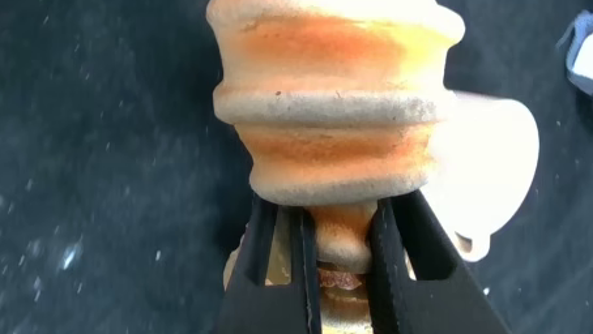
the surface at 205,266 camera range ... 15.3cm
the surface at 589,90 range from camera ... 23.8cm
camera-to-surface at 90,144 distance ... 12.2cm
the surface at 90,144 → the surface at 349,114 length ... 8.3cm
the surface at 563,129 range from camera ... 25.4cm
farther one between the surface at 395,11 and the surface at 559,261 ... The surface at 559,261
measured depth of the surface at 349,114 ... 7.5cm
